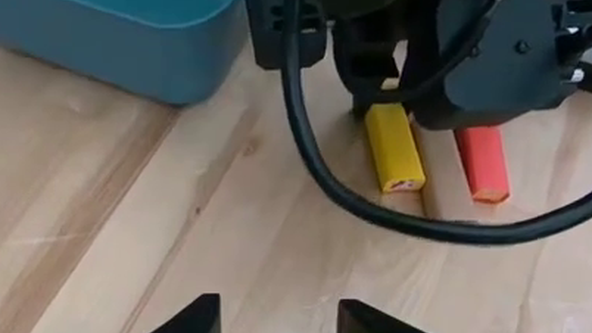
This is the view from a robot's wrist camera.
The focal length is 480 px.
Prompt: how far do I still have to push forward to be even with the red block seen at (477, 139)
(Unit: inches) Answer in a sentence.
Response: Along the gripper's pointing direction, the red block seen at (477, 139) lies ahead of the fingertips by 8.1 inches.

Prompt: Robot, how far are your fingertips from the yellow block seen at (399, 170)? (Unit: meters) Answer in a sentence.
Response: The separation between the fingertips and the yellow block seen at (399, 170) measures 0.208 meters.

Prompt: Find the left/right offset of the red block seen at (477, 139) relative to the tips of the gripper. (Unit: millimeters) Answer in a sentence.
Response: The sideways correction needed to align the end effector with the red block seen at (477, 139) is 143 millimeters to the right.

